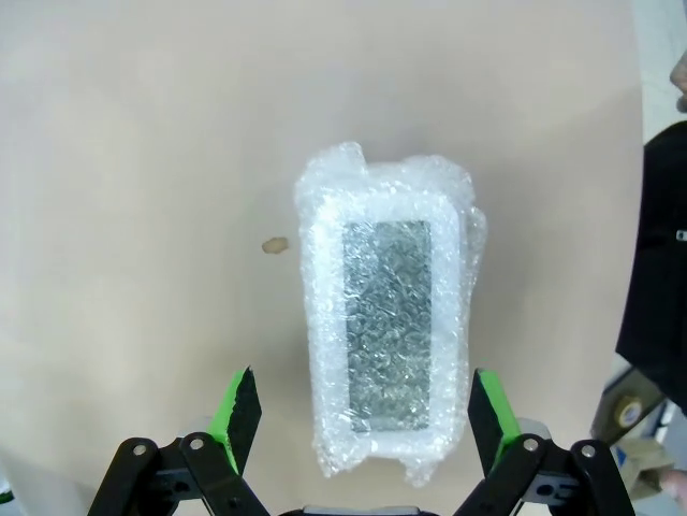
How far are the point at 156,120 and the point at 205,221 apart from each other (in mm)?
76

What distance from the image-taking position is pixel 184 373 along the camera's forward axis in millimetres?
247

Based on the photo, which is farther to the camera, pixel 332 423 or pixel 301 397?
pixel 301 397

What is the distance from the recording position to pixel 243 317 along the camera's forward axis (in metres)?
0.238

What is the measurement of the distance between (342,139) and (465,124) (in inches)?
2.86

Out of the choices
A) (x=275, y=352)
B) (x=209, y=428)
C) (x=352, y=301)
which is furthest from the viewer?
(x=275, y=352)

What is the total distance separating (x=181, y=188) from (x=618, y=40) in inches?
12.48

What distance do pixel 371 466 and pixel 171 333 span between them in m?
0.166

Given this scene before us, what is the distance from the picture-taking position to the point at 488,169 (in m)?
0.215

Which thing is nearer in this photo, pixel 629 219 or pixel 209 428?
pixel 209 428

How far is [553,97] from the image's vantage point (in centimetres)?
20.4

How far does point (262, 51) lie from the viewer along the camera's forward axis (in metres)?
0.211

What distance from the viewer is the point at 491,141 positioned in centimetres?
21.2

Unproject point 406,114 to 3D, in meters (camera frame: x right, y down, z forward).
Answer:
(0.036, -0.088, 0.213)

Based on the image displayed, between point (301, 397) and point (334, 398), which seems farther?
point (301, 397)

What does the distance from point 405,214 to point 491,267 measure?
8.3 centimetres

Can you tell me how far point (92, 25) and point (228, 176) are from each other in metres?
0.177

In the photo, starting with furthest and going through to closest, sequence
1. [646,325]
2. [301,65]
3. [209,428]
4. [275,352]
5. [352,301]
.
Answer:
[646,325], [275,352], [301,65], [352,301], [209,428]

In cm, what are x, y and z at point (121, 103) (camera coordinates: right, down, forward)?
(-15.1, -11.0, 22.0)

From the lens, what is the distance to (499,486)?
8.0 centimetres

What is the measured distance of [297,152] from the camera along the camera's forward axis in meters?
0.220

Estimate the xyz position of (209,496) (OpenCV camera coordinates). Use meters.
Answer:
(-0.033, 0.057, 0.081)

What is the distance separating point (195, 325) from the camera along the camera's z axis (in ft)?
0.789
